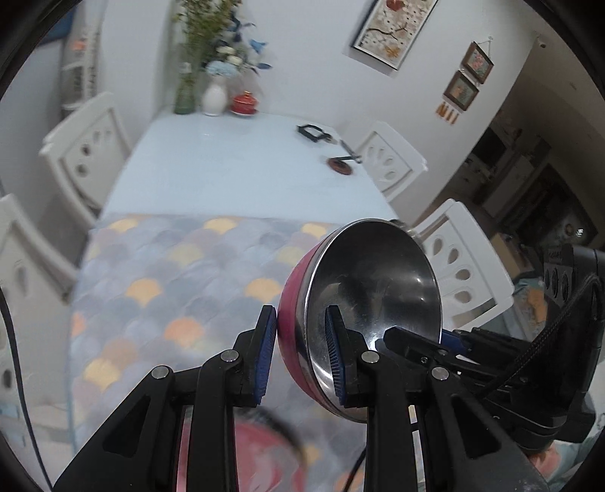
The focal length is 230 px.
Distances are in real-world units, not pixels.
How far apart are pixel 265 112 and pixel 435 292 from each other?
1.000m

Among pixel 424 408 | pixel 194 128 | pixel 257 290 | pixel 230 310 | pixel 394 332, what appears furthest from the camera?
pixel 194 128

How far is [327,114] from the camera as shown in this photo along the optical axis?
94.9 centimetres

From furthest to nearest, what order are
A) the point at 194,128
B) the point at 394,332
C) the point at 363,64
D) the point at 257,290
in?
the point at 363,64 → the point at 194,128 → the point at 257,290 → the point at 394,332

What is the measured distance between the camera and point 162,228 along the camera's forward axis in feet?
1.198

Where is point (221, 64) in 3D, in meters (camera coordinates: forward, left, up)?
(0.564, 0.269, 0.639)

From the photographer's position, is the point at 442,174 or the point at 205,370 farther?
the point at 442,174

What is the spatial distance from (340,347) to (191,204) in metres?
0.440

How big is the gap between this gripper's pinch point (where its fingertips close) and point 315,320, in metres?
0.028

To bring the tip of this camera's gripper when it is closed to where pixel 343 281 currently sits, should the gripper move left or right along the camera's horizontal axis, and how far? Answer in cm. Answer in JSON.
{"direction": "right", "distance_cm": 3.3}

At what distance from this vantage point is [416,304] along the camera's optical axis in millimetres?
162

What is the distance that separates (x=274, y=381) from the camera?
28.2 centimetres

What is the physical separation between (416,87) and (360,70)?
0.343 metres

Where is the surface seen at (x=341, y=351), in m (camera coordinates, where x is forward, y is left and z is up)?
(0.085, -0.016, -0.039)

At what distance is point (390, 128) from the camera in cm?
81.3

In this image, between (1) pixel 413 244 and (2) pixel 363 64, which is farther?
(2) pixel 363 64

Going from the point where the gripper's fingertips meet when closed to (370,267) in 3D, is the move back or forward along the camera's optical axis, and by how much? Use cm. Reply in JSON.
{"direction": "forward", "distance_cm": 4.2}

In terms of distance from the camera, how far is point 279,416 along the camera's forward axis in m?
0.252

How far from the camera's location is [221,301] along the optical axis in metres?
0.329

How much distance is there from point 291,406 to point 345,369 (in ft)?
0.838

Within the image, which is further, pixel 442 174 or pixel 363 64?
pixel 442 174

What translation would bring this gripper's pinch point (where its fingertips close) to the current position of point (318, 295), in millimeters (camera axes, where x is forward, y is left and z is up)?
(29, -13, 5)

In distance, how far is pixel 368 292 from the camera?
0.581 feet

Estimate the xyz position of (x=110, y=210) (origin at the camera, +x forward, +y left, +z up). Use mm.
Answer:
(353, 388, 86)

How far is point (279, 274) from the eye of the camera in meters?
0.393

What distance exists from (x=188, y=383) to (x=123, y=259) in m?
0.344

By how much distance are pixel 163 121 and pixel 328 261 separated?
82.0 cm
